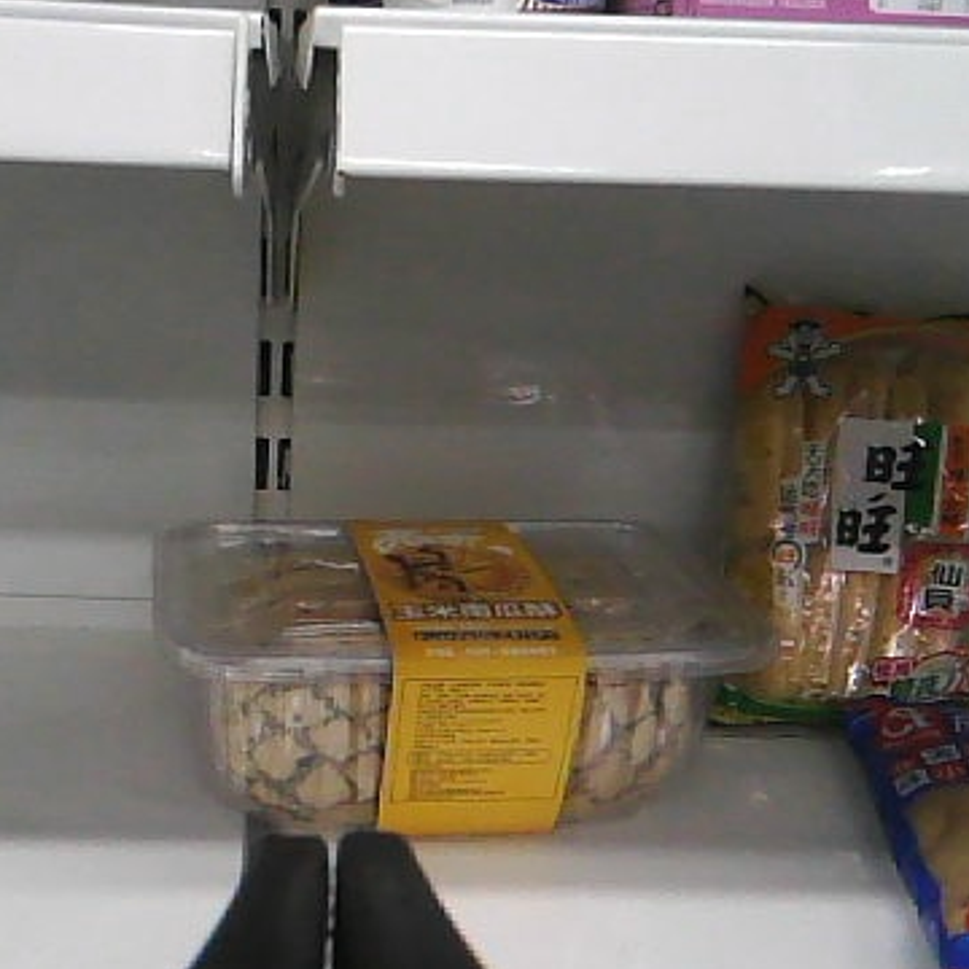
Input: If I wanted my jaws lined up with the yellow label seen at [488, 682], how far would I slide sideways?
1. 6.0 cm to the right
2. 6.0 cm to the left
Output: 1. 6.0 cm to the right
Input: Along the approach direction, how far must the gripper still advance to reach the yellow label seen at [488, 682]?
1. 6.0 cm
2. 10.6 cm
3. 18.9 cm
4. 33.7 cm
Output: 4. 33.7 cm
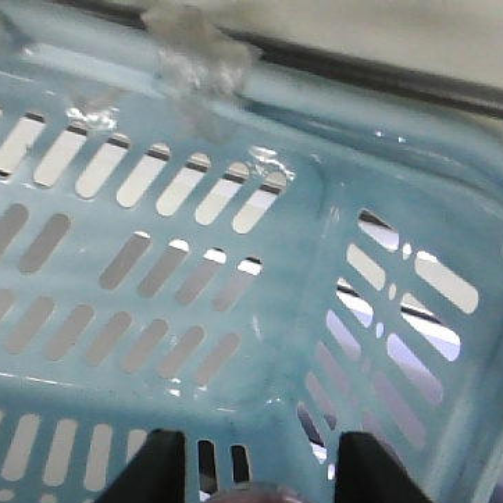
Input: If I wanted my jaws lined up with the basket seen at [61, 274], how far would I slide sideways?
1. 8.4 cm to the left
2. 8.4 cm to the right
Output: 1. 8.4 cm to the left
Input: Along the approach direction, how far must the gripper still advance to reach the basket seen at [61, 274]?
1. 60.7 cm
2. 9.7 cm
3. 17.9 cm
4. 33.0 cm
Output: 3. 17.9 cm
